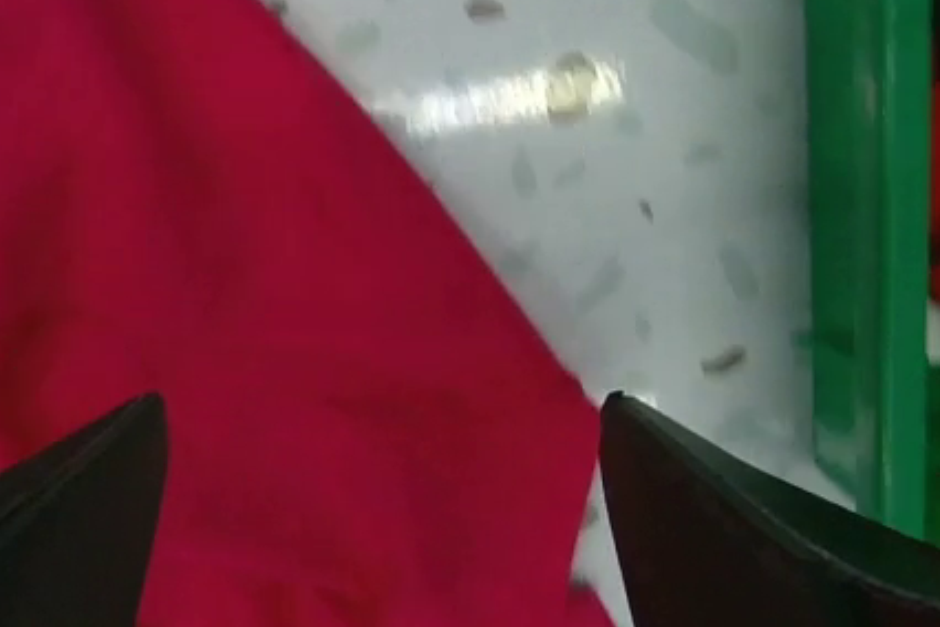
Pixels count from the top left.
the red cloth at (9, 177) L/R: left
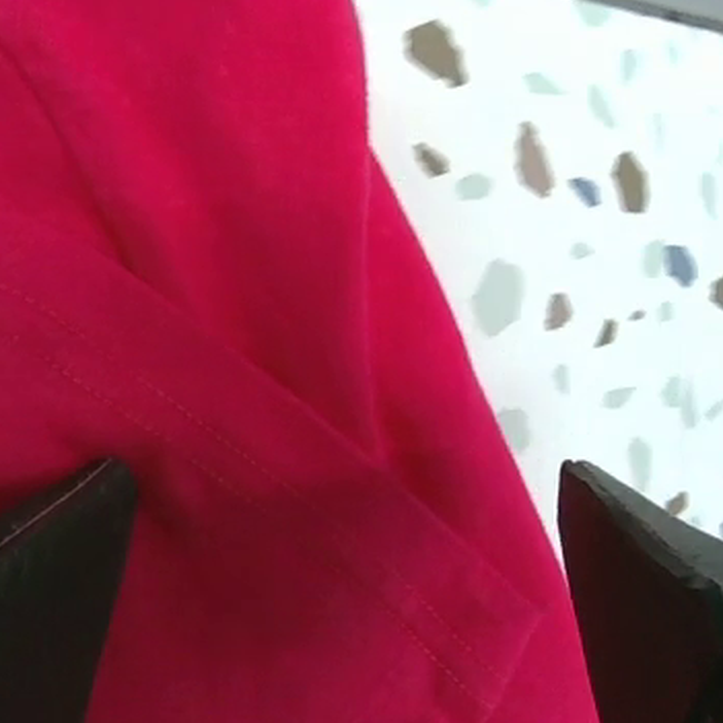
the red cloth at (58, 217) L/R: left
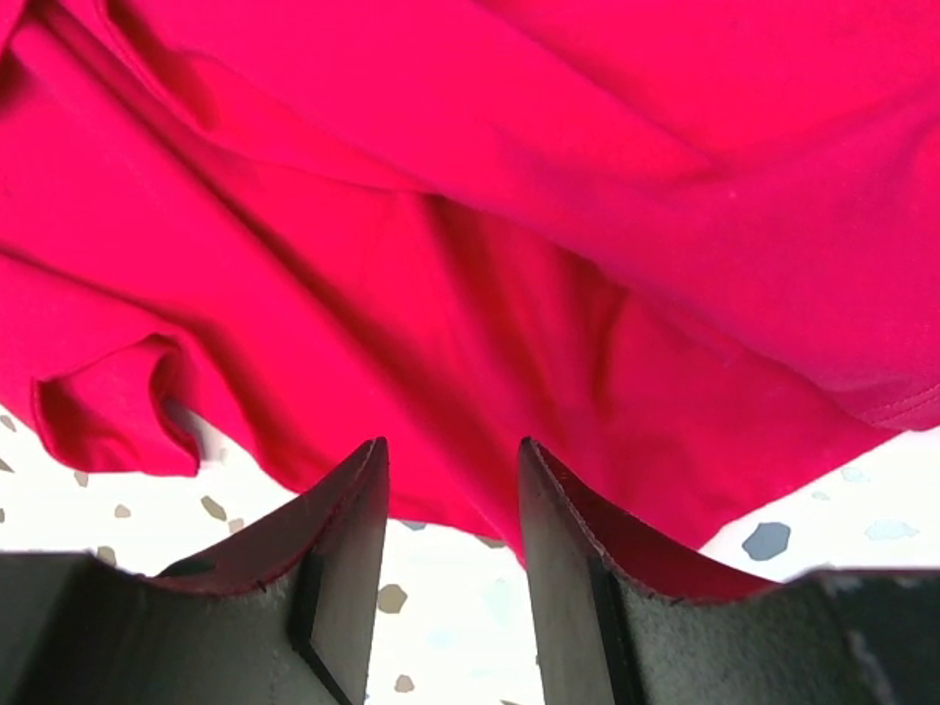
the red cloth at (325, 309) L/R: left
